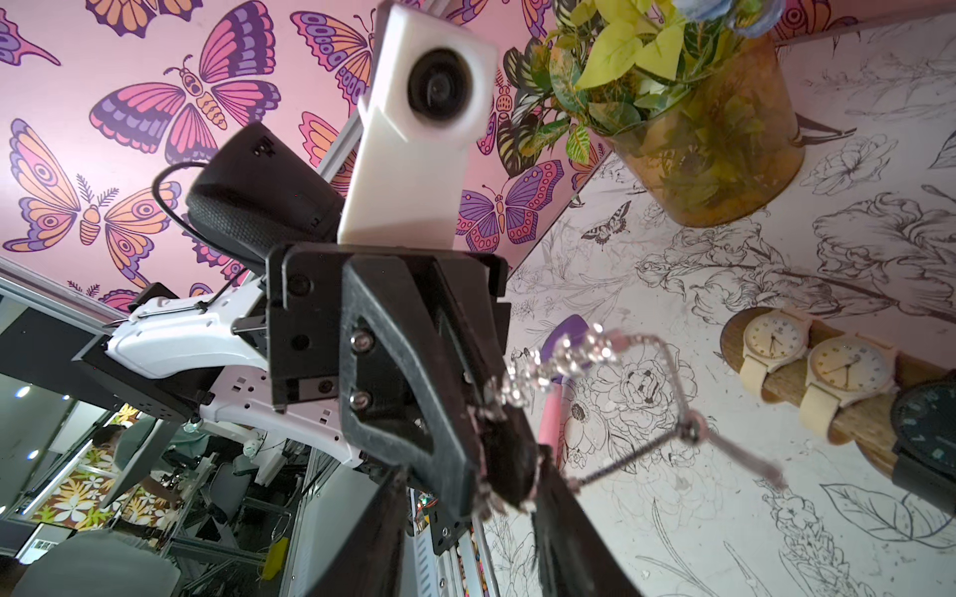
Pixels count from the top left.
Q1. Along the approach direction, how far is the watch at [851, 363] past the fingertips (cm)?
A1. About 9 centimeters.

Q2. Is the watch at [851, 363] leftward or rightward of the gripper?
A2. Right.

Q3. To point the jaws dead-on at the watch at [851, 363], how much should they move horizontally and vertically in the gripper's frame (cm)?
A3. Right by 21 centimeters, down by 3 centimeters.

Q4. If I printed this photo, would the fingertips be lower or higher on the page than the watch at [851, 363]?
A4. Lower.

